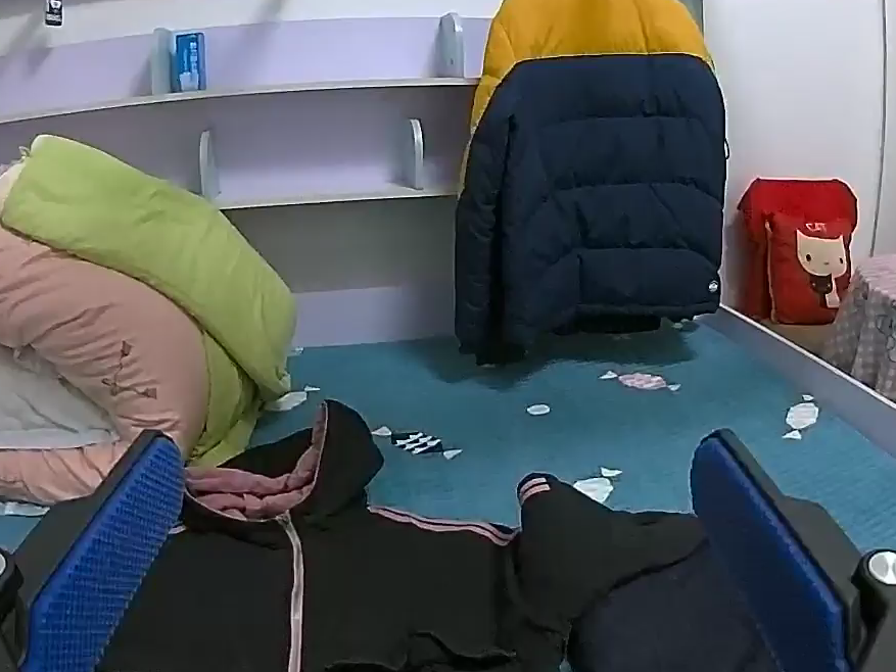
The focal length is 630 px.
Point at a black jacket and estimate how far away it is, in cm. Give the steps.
Pixel: (590, 209)
Endpoints: (590, 56), (590, 320)
Apparent size = 320 − 56 = 264 px
True size ≈ 52.9 cm
Distance = focal length × true size ÷ apparent size = 630 × 52.9 ÷ 264 = 126.2 cm
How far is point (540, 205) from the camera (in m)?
1.154
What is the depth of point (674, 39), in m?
1.126
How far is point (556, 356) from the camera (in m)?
1.396
